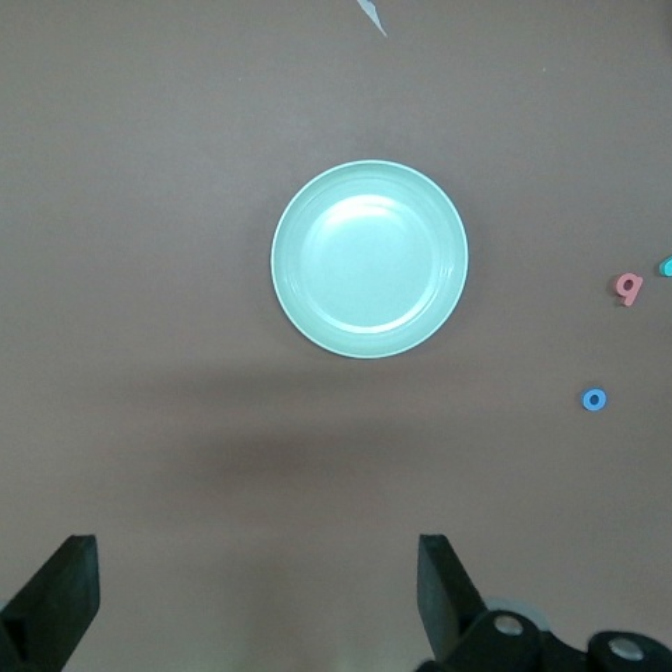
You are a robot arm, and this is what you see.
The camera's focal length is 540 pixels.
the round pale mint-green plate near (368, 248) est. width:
0.20 m
